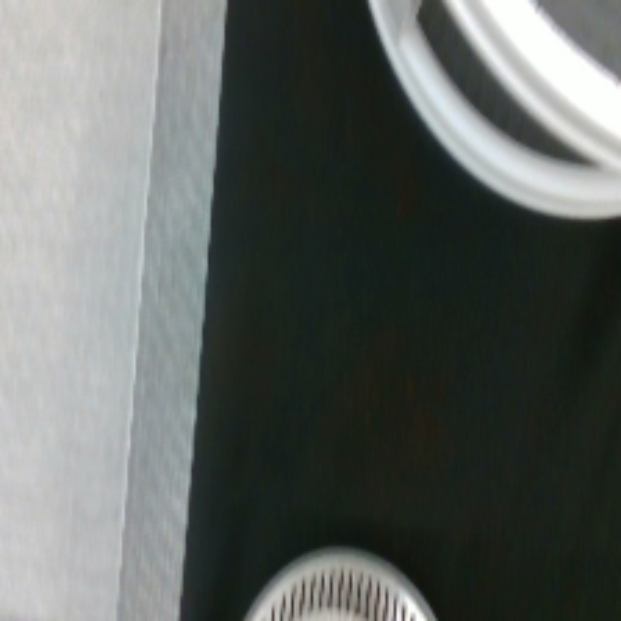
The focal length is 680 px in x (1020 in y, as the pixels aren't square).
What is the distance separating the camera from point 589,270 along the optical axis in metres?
0.436

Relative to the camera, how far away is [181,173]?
0.441 metres

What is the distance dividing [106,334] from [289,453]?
0.426ft

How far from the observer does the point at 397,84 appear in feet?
1.426

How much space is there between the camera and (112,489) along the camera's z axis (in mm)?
447

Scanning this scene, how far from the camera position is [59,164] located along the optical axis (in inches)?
17.43

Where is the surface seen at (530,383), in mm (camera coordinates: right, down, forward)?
(135, 31, 439)

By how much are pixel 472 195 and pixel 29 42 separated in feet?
0.955

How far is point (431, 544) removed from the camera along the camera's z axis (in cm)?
44.2

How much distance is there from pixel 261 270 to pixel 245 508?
0.342ft

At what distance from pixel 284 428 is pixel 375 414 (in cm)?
6.0

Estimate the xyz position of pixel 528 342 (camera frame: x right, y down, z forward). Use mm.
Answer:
(133, 13, 438)

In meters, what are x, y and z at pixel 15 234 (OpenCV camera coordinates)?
(-0.197, -0.033, 0.445)

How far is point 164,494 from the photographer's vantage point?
446 mm

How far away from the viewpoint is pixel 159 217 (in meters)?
0.442

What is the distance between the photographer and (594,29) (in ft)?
1.404

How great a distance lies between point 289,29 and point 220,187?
0.264 feet

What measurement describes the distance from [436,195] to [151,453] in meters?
0.216
